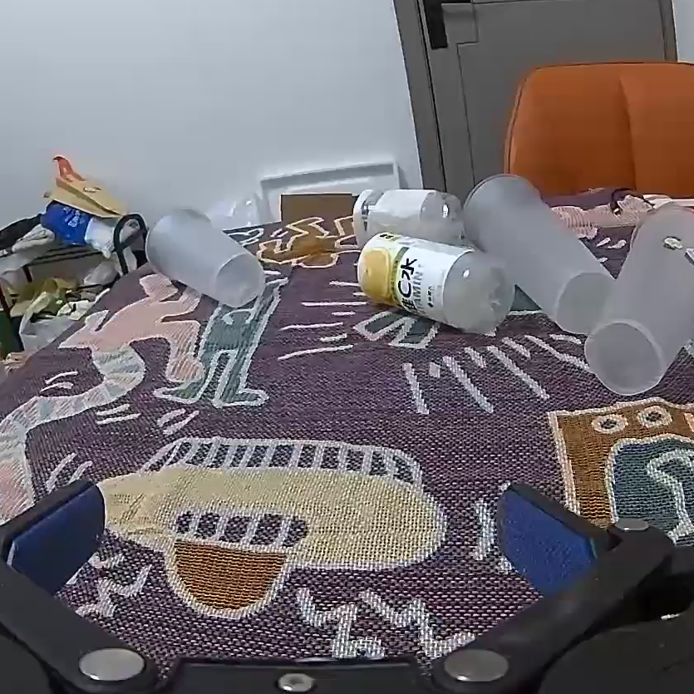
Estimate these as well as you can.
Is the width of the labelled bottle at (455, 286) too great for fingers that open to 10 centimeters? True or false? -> false
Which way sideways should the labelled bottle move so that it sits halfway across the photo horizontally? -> left
